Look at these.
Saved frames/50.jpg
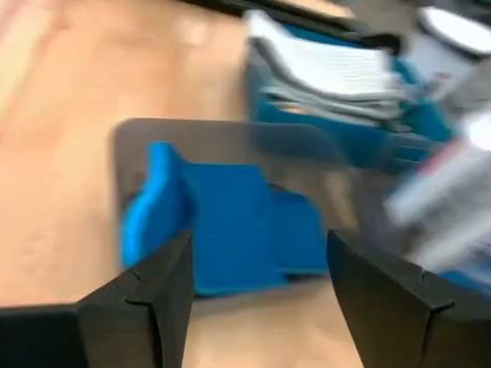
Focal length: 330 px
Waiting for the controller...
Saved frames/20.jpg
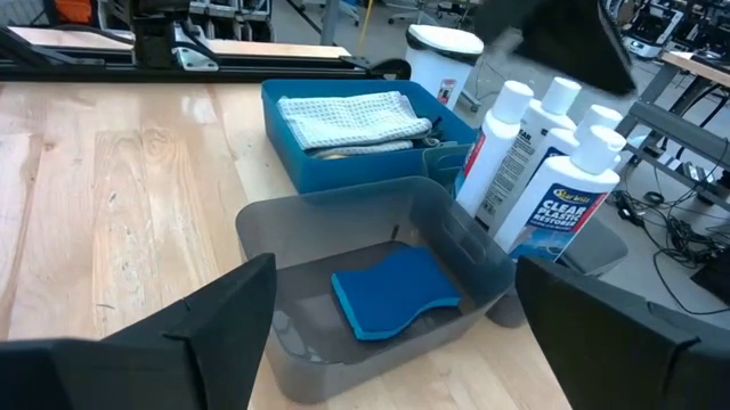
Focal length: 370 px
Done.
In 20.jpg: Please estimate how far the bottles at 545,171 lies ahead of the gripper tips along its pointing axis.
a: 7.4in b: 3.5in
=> a
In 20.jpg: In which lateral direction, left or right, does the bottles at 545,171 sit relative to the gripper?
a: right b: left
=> a
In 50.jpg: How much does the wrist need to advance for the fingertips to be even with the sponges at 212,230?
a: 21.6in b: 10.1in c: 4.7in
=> c
